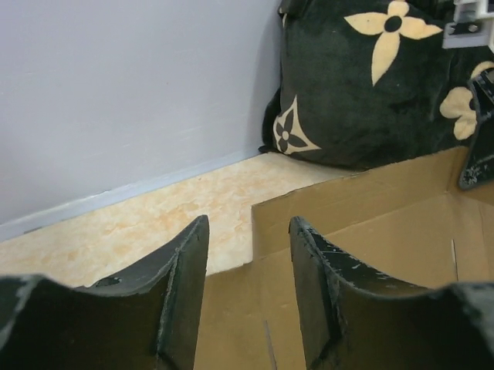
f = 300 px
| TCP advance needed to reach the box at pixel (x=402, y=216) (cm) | 9.8 |
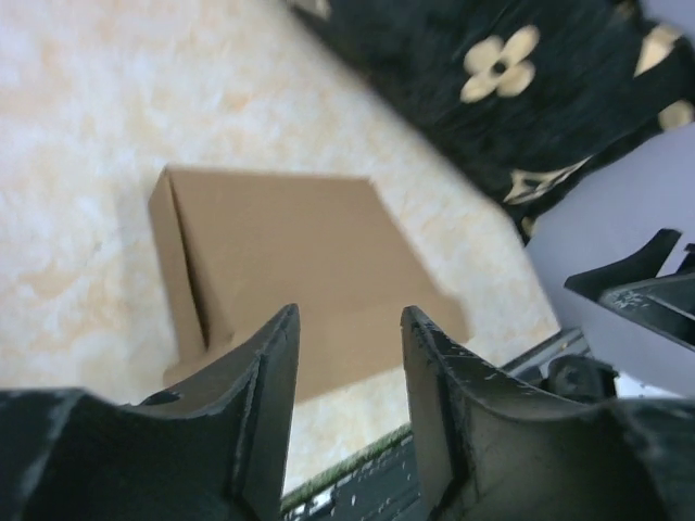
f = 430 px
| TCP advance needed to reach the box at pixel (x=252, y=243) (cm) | 17.0 |
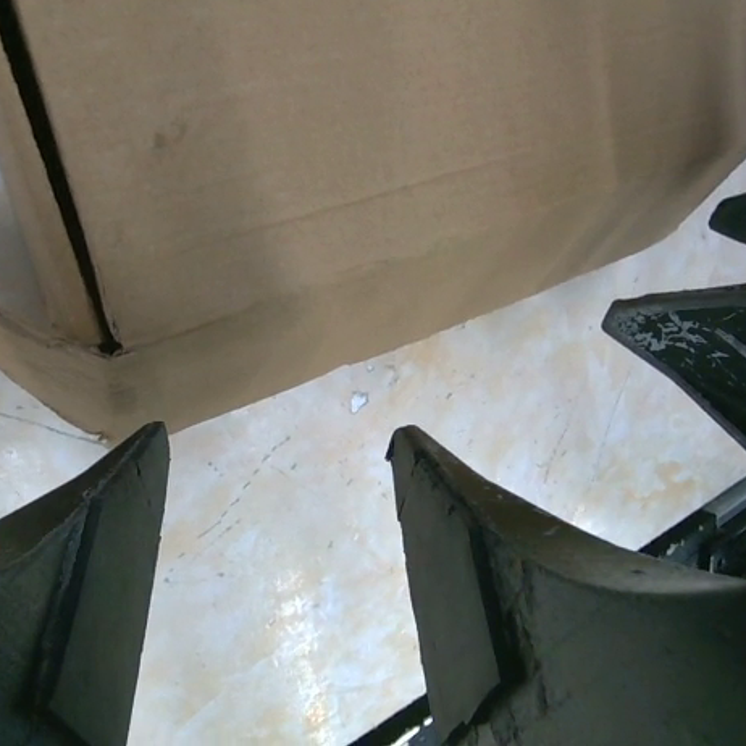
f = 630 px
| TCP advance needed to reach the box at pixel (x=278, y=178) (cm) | 4.0 |
